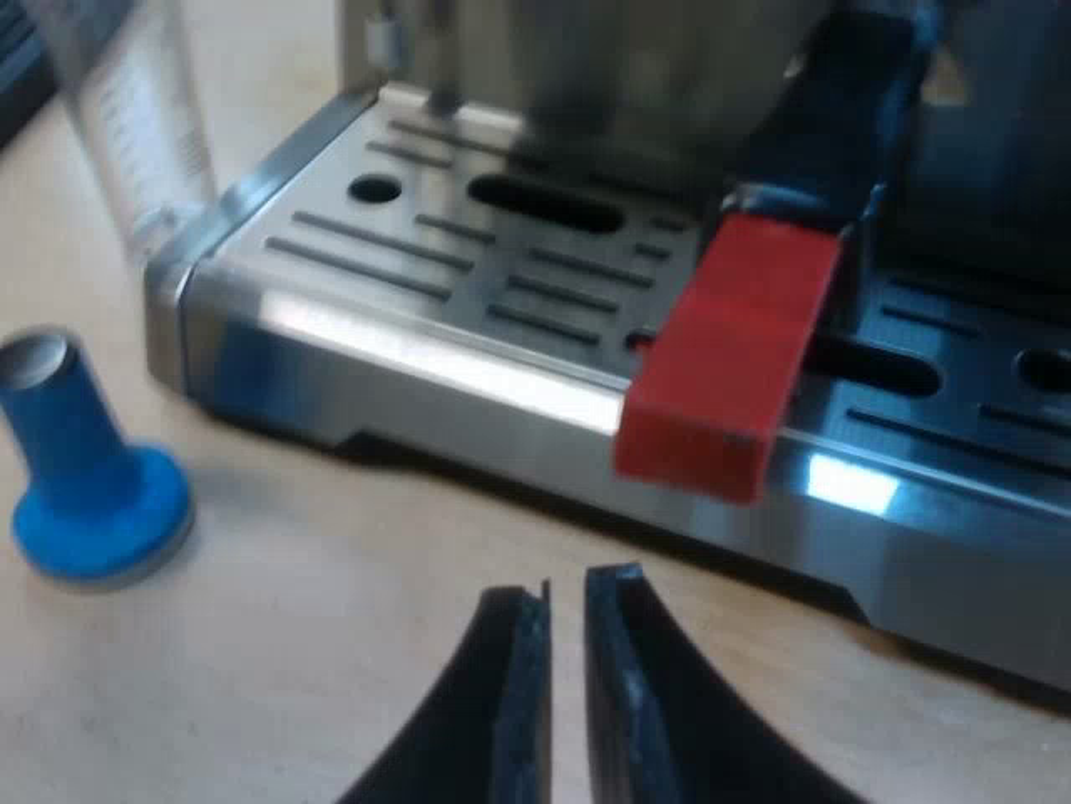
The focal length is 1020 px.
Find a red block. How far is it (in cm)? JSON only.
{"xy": [708, 394], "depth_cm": 14.1}
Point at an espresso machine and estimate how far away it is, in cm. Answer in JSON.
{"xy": [824, 277], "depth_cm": 15.7}
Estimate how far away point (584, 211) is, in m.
0.349
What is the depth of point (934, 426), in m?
0.276
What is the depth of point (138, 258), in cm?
41.2
